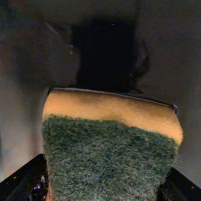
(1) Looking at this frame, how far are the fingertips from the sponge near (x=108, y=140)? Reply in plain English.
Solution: Straight-line range from the fingertips to the sponge near (x=108, y=140): 3.4 cm.
